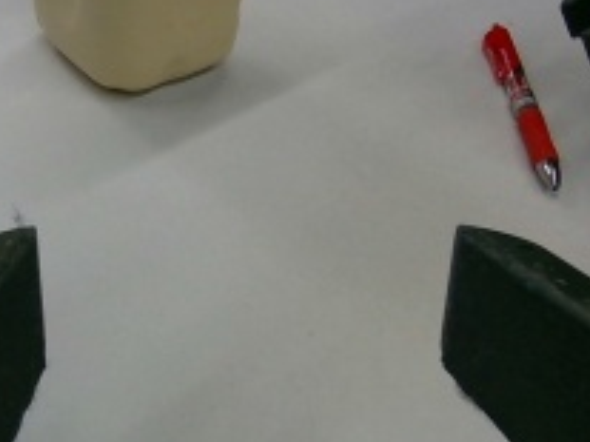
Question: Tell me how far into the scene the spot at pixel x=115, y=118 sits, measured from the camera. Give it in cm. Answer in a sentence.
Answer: Measured from the camera, the spot at pixel x=115, y=118 is 27.8 centimeters away.

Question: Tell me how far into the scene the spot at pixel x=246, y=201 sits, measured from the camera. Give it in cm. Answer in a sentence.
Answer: Measured from the camera, the spot at pixel x=246, y=201 is 26.0 centimeters away.

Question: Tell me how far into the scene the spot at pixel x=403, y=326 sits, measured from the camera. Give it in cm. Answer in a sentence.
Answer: Measured from the camera, the spot at pixel x=403, y=326 is 23.3 centimeters away.

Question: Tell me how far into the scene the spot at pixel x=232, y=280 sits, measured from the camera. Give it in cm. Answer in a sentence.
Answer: Measured from the camera, the spot at pixel x=232, y=280 is 22.8 centimeters away.

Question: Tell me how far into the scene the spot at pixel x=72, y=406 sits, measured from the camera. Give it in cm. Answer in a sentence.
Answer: Measured from the camera, the spot at pixel x=72, y=406 is 17.9 centimeters away.

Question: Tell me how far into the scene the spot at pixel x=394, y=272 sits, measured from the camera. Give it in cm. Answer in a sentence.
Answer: Measured from the camera, the spot at pixel x=394, y=272 is 25.1 centimeters away.

